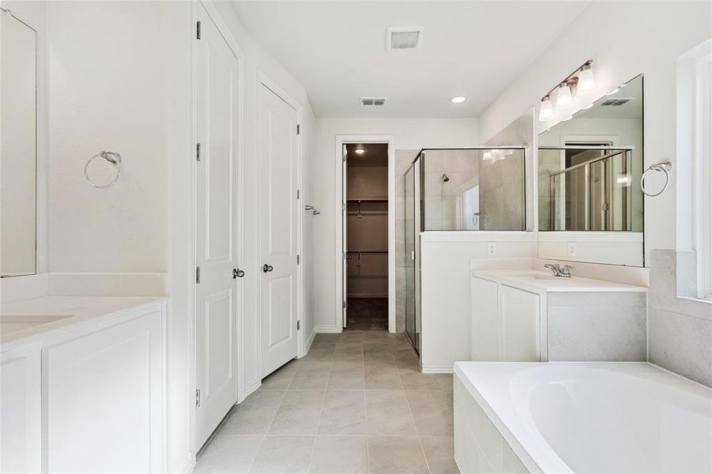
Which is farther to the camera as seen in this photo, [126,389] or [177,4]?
[177,4]

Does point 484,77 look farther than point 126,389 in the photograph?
Yes

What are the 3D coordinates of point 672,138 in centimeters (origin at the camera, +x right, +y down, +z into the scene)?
(147, -46, 158)

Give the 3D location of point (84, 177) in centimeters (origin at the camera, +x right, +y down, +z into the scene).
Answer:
(-121, -27, 152)

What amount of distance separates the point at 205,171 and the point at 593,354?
2.23 metres

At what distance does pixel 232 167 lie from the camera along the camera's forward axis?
2.24 metres

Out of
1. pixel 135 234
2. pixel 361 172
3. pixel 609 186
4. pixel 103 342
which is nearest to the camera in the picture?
pixel 103 342

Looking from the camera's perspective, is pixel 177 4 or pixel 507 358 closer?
pixel 177 4

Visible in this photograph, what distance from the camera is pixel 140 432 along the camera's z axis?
4.34 ft

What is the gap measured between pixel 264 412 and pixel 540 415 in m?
1.63

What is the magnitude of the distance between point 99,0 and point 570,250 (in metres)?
3.05

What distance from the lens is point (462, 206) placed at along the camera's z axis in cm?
307

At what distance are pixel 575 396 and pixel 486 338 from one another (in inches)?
40.9

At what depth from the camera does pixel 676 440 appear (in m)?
1.22

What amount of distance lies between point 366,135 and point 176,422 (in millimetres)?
3486

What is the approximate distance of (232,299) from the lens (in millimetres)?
2244

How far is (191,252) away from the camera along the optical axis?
166cm

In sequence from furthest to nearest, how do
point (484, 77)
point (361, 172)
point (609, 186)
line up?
point (361, 172) → point (484, 77) → point (609, 186)

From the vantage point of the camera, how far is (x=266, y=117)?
2756mm

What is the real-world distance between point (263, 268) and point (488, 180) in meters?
2.11

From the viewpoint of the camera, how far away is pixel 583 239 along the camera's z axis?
2.29m

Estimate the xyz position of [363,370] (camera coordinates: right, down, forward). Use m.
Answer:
(0.06, 1.16, 2.94)

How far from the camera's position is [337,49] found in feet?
8.79
